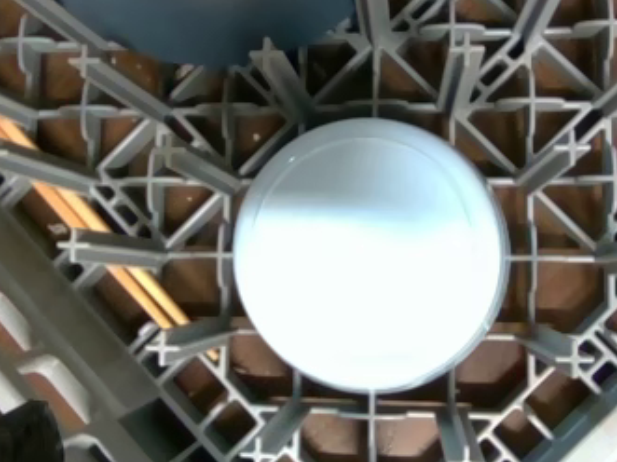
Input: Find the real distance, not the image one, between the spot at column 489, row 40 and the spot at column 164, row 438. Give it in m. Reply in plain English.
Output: It comes to 0.250 m.
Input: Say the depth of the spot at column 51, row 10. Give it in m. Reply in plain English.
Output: Around 0.282 m.
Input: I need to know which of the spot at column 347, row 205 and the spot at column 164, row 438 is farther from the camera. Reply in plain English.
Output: I think the spot at column 164, row 438.
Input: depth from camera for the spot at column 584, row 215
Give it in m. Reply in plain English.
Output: Maybe 0.289 m.
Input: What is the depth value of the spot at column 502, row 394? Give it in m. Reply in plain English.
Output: Close to 0.293 m.
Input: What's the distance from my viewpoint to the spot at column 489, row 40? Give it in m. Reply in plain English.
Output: I'd estimate 0.299 m.
